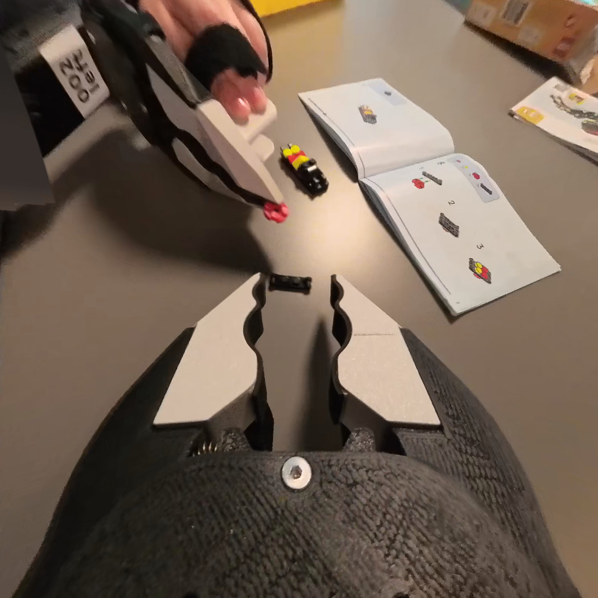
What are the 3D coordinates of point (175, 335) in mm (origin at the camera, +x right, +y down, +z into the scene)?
(-77, 23, 157)

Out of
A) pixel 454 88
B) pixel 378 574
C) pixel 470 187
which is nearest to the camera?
pixel 378 574

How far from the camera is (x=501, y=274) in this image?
185mm

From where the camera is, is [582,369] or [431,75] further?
[431,75]

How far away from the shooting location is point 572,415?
5.89 inches

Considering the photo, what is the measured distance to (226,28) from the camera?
13.8cm

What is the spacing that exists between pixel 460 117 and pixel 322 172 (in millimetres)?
182

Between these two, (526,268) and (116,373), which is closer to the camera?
(116,373)

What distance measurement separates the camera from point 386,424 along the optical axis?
6.3 centimetres

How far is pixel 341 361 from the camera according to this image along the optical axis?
0.263 ft

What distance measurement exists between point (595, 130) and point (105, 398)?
0.48m

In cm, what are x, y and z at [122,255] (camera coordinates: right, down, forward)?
(-12.5, -3.1, 17.7)

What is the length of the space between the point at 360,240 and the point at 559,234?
167mm

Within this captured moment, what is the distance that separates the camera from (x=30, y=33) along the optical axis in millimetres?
143

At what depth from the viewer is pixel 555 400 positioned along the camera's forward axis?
0.500 feet

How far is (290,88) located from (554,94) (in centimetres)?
29.8

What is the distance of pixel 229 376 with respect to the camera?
0.247 feet
